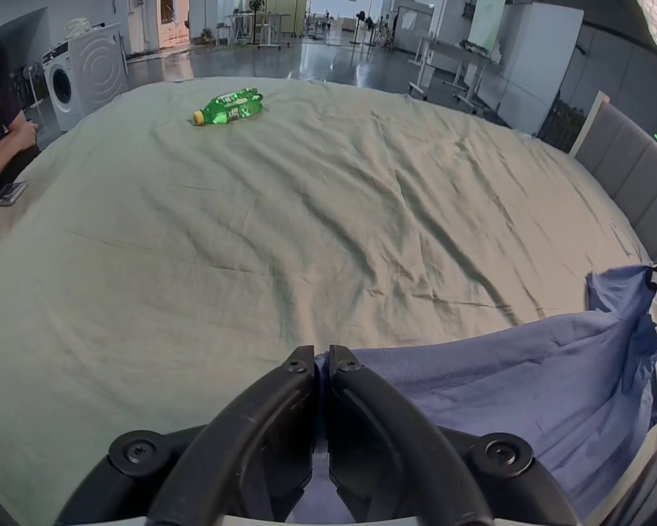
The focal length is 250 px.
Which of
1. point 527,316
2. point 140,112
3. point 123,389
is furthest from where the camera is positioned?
point 140,112

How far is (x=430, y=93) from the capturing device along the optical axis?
262.3 centimetres

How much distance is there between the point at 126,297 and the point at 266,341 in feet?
0.498

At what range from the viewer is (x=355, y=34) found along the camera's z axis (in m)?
4.423

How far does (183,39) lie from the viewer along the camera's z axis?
3894 mm

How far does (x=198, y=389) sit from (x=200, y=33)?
284.23 inches

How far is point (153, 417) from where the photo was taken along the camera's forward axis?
0.149 metres

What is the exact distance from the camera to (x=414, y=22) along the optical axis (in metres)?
3.983

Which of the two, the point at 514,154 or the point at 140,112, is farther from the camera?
the point at 514,154

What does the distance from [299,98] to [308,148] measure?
29.0cm

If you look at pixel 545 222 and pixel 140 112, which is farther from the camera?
pixel 140 112

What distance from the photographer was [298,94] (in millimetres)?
585

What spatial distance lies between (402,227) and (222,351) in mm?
244

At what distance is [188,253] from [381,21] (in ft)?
23.497

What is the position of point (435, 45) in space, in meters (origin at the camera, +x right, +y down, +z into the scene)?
(1.184, -2.282, 1.873)

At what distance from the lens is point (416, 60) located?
4.250 metres

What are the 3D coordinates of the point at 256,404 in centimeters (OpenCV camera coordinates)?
(-2.1, 4.3, 6.7)

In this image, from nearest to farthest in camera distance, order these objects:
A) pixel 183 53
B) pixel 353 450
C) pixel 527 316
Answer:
pixel 353 450 → pixel 527 316 → pixel 183 53

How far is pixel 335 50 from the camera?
3.893 meters

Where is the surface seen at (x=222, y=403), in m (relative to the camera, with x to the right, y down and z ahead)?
(-0.081, 0.112, 0.170)

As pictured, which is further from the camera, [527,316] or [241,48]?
[241,48]

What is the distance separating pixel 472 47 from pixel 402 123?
10.327 feet

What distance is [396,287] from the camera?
0.837ft
